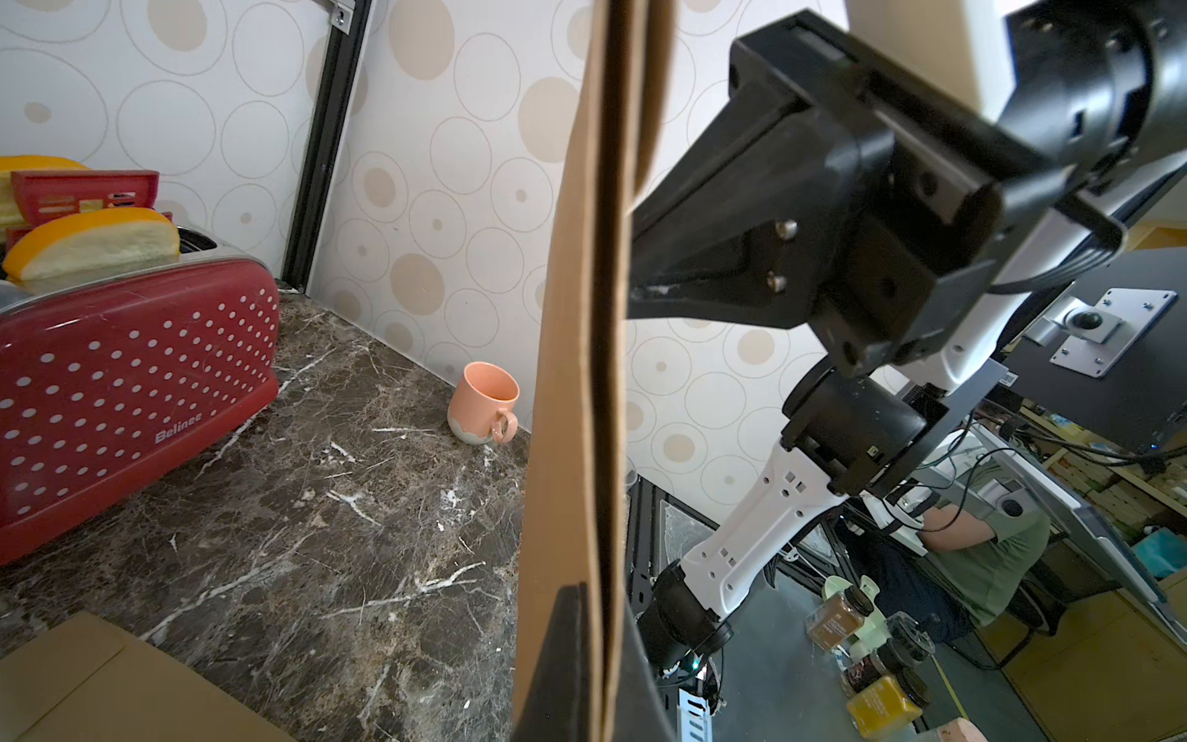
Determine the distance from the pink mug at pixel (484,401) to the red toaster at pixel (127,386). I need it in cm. They're about 34.7 centimeters apart.
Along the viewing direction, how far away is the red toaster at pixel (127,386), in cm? Its depth is about 32.3 centimeters.
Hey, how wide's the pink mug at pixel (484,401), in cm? 10.1 centimeters
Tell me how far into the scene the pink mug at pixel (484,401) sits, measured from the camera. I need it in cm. Approximately 59.7 centimeters.
